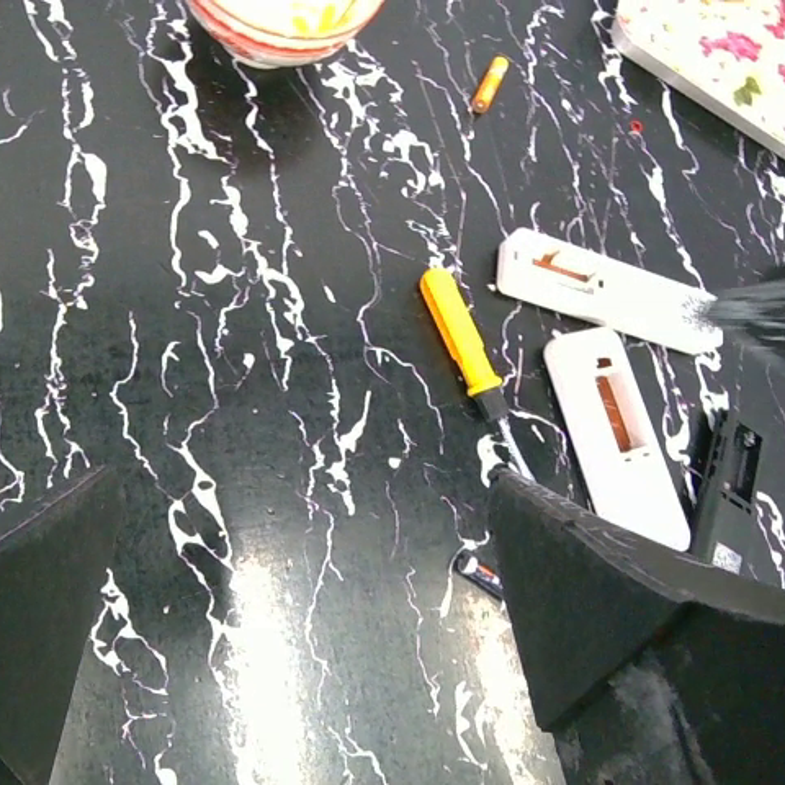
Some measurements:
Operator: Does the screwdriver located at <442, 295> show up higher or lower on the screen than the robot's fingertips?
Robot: higher
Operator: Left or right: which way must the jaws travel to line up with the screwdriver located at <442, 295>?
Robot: right
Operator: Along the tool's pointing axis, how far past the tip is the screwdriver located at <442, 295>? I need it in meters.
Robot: 0.183 meters
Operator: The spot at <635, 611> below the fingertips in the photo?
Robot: yes
